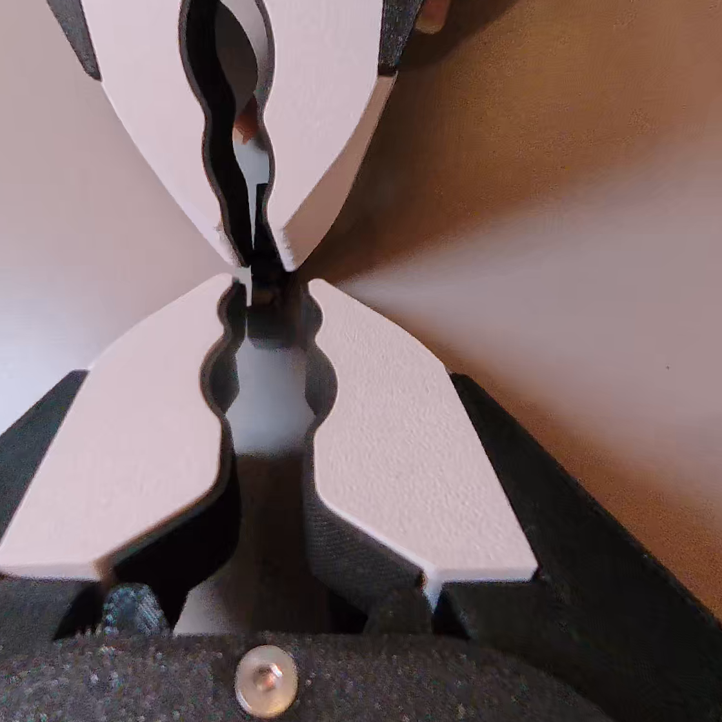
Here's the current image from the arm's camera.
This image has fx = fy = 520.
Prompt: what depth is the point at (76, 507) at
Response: It's 6.5 cm away.

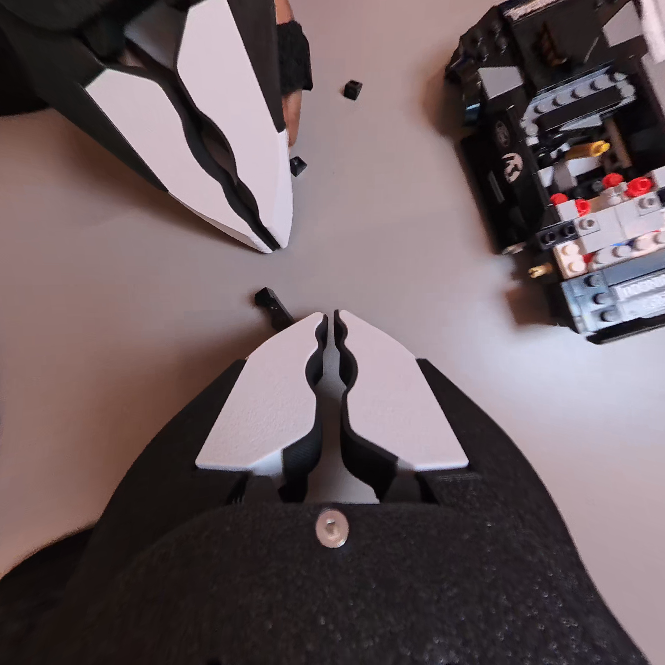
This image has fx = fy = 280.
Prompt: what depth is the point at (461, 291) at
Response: It's 15.3 cm away.

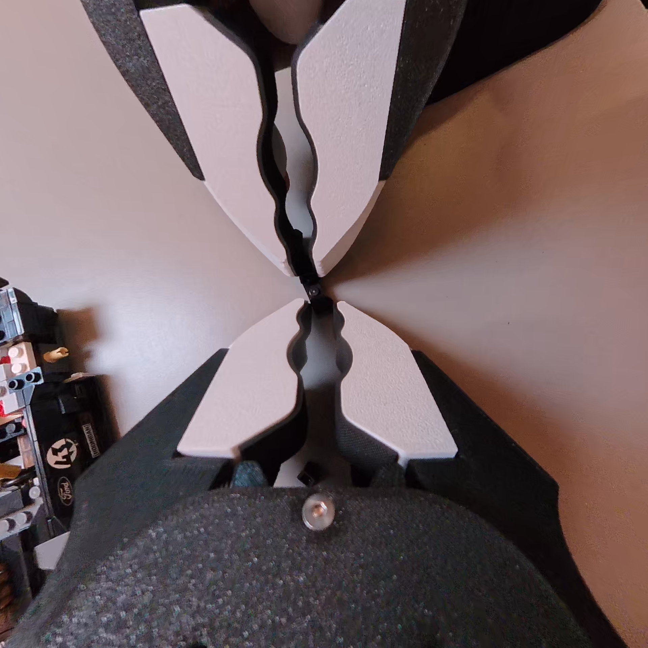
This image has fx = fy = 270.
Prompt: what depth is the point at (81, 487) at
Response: It's 12.0 cm away.

